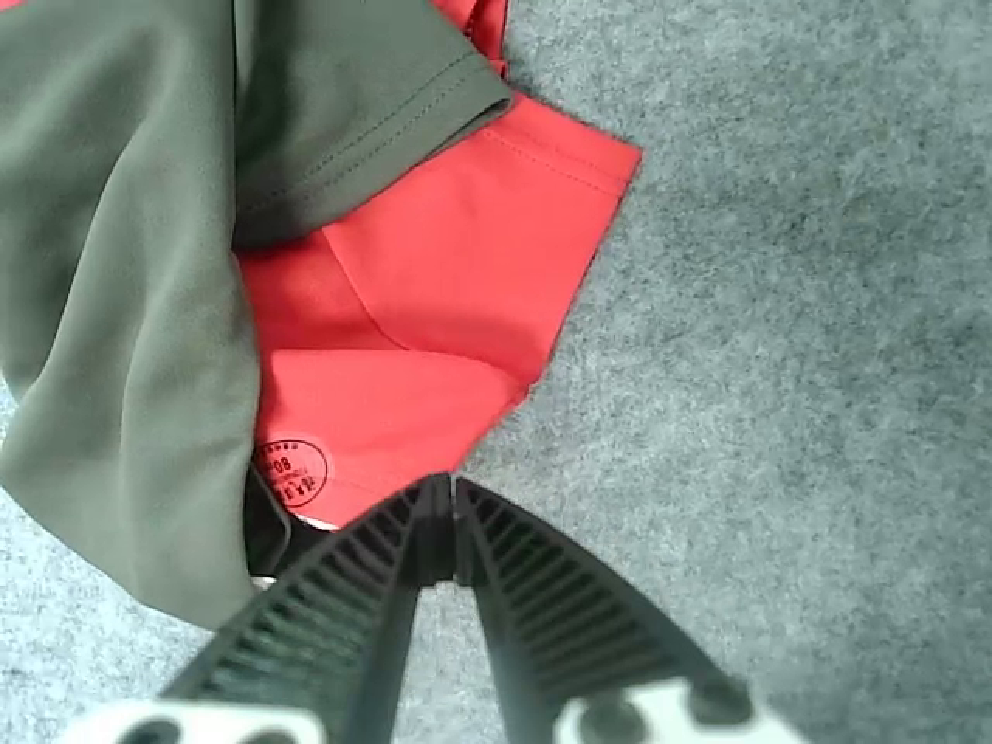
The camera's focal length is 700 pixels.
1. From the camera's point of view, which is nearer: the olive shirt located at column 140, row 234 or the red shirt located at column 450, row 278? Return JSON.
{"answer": "olive shirt"}
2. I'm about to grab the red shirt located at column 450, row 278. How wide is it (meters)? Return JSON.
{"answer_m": 0.082}
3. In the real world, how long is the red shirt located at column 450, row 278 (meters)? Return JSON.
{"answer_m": 0.134}
